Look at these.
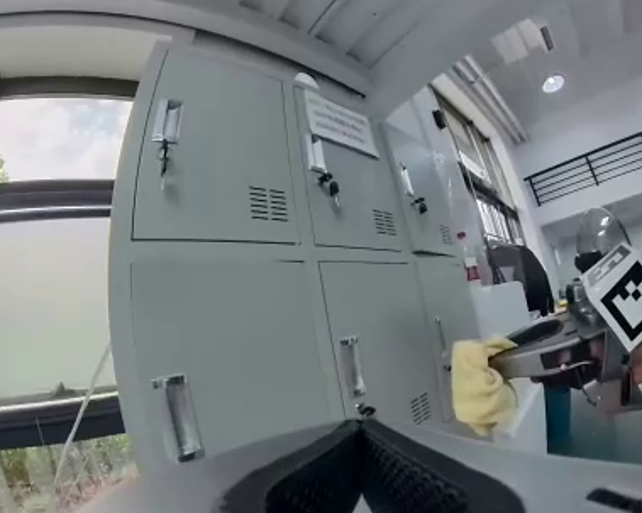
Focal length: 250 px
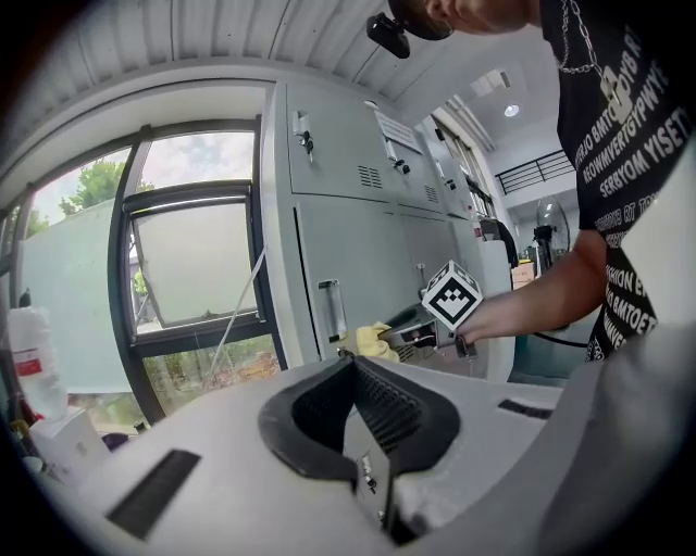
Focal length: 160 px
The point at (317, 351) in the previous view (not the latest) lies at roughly 405 millimeters from the camera.
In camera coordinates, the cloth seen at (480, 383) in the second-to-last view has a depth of 203 millimeters.
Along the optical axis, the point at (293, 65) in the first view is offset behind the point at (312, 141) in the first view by 823 millimeters.
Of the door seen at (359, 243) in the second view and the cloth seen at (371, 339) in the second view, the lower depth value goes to the cloth.
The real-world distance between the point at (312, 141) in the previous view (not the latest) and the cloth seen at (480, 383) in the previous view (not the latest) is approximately 556 millimeters.
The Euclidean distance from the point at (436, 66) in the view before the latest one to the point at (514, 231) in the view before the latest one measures 4182 millimeters.
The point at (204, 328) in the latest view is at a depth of 697 millimeters.
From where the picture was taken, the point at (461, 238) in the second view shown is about 615 millimeters away.
